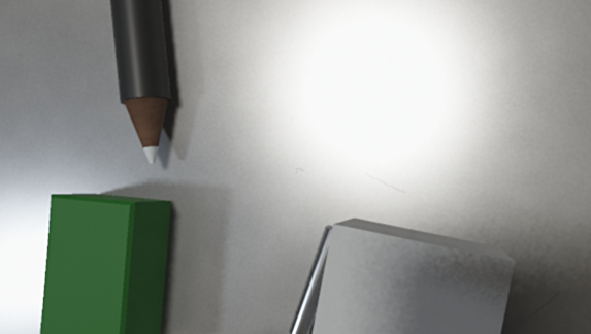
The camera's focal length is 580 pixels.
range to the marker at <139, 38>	190 millimeters
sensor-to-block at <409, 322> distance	143 millimeters
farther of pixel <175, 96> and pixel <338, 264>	pixel <175, 96>
